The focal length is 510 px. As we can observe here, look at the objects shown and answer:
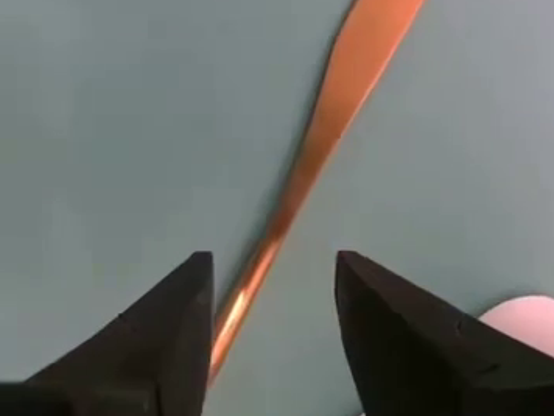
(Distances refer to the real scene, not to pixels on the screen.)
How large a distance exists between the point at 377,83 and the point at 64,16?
75 mm

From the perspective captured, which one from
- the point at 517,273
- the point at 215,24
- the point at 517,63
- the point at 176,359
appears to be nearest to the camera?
the point at 176,359

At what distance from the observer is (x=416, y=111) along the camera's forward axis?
0.13 meters

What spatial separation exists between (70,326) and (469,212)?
113mm

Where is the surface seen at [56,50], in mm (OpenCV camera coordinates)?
(-48, -34, 106)

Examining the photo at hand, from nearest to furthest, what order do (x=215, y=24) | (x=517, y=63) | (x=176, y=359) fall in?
1. (x=176, y=359)
2. (x=215, y=24)
3. (x=517, y=63)

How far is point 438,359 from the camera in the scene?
69 mm

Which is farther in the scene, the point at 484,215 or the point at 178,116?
the point at 484,215

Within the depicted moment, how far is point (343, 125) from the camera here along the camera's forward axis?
0.421 ft

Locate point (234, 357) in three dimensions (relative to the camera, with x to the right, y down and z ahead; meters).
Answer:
(-0.012, 0.042, 0.144)

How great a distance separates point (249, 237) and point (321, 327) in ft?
0.12

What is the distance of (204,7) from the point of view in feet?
0.36

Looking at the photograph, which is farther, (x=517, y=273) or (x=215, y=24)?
(x=517, y=273)

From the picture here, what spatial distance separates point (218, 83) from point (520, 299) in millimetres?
113

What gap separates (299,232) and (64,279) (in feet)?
0.20

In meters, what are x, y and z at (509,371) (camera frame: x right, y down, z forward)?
(0.028, 0.020, 0.064)

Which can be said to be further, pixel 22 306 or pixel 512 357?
pixel 22 306

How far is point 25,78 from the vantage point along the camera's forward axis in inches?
4.18

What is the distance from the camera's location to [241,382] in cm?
14.7

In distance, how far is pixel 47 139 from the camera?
11.2cm

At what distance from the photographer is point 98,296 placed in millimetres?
127

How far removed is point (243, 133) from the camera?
4.86 inches

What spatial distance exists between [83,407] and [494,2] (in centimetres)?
13.3
